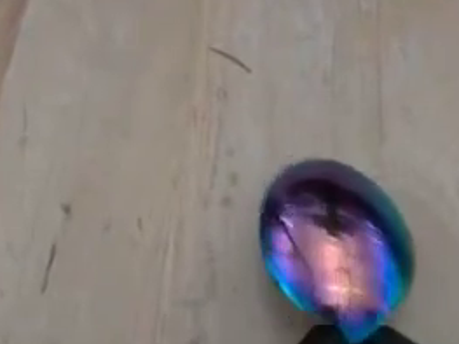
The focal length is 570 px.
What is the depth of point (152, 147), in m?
0.109
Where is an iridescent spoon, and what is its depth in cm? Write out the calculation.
Location: (335, 257)
Edge pixels: (265, 198), (406, 292)
Apparent span = sqrt((406 - 265)^2 + (292 - 198)^2) = 169 px
Real span ≈ 2.9 cm
Depth = focal length * real span / apparent span = 570 * 2.9 / 169 = 9.8 cm
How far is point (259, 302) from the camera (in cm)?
10.0
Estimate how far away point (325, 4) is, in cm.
12.3
